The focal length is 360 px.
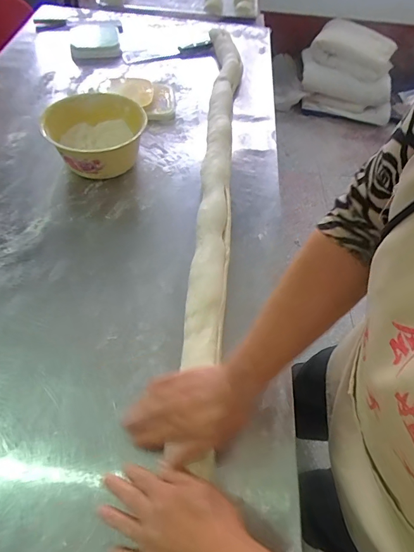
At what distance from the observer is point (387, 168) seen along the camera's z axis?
0.289 m

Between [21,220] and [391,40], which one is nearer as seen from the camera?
[21,220]

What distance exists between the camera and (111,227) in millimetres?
697

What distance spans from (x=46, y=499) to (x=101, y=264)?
1.164ft

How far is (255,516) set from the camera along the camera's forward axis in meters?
0.442

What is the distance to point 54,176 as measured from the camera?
76.5 cm

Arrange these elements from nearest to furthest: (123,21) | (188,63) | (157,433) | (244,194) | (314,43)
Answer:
(157,433), (244,194), (188,63), (123,21), (314,43)

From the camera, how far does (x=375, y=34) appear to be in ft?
7.263

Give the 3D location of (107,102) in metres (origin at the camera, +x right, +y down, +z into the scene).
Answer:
(-0.214, -0.374, 0.783)

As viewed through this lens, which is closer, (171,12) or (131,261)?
(131,261)

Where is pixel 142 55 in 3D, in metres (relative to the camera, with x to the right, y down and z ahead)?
(-0.193, -0.662, 1.093)

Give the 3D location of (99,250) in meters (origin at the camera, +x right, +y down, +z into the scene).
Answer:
(-0.196, -0.045, 0.661)

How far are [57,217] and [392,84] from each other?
7.804 ft

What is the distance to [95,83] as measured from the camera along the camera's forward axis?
3.294ft

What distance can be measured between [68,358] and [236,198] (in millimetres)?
448

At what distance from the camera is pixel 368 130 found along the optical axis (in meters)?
2.265

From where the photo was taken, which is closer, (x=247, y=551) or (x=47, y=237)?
(x=247, y=551)

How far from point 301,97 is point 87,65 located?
163.2 centimetres

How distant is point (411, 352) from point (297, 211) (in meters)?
1.665

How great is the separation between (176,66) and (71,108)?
1.470 ft

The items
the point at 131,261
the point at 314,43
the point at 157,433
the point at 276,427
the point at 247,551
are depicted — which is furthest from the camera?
the point at 314,43

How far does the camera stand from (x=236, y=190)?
771mm

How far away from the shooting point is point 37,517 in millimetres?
425
